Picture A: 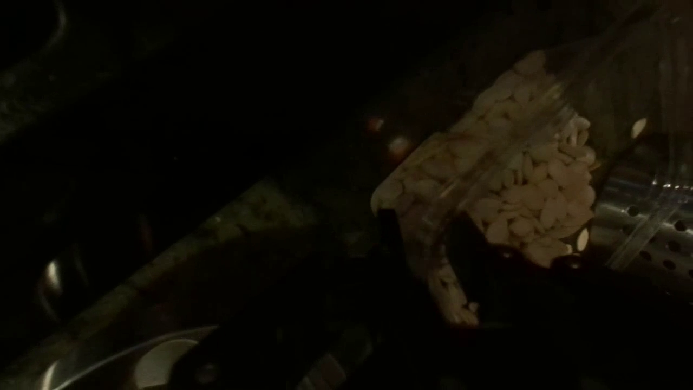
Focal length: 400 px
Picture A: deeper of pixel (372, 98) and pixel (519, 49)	Pixel (519, 49).
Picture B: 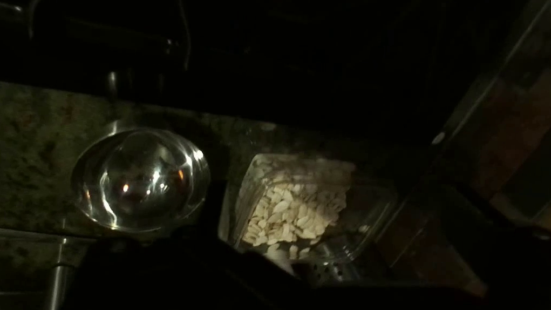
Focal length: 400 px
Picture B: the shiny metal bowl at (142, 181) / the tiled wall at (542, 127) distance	427 mm.
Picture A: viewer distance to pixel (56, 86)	113 mm.
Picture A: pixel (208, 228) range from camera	164 mm.
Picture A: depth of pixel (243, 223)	172 mm.
